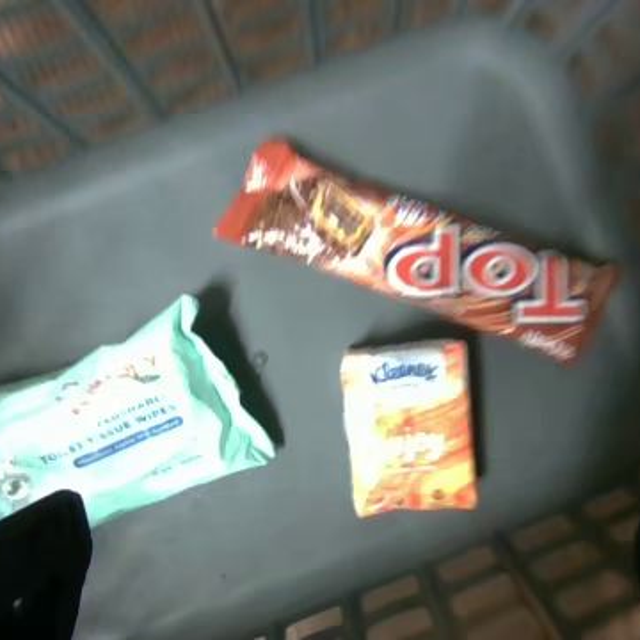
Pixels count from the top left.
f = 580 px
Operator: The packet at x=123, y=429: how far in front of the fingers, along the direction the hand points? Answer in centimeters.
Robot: The packet at x=123, y=429: 12.6 cm.
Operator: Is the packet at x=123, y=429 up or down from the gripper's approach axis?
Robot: It's down.
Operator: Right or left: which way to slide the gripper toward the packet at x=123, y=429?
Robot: Left, as far as I can tell.
